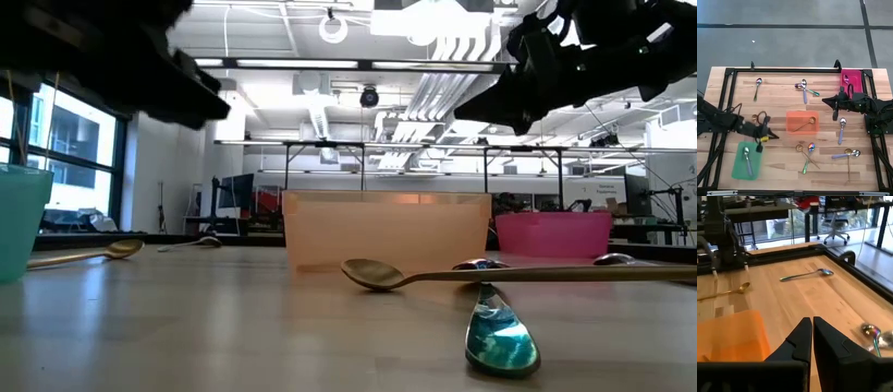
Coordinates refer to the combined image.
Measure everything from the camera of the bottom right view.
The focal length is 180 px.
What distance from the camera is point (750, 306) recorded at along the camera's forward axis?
1.451 ft

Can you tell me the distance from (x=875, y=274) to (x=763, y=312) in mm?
2305

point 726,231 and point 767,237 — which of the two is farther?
point 767,237

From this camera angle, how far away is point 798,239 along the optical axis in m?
3.299

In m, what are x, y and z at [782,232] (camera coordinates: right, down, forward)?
(-0.238, -1.206, 3.451)

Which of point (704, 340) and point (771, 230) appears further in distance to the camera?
point (771, 230)

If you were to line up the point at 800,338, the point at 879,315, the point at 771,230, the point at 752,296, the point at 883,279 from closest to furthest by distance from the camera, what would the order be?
the point at 800,338 < the point at 879,315 < the point at 752,296 < the point at 883,279 < the point at 771,230

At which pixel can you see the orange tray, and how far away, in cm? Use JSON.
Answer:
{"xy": [729, 338], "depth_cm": 32.4}

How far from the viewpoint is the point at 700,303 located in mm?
460

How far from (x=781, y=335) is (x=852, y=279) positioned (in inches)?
11.74

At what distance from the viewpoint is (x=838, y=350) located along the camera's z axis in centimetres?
6.5

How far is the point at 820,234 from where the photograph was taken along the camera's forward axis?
3.592m

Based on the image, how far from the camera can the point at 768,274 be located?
1.922 feet

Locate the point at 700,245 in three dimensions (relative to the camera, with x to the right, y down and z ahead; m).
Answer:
(-0.172, -0.088, 0.321)

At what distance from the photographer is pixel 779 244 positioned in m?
3.310

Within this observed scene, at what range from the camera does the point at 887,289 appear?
45.0cm

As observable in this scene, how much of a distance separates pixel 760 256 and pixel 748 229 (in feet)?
9.343

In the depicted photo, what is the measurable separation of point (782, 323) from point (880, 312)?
224 mm
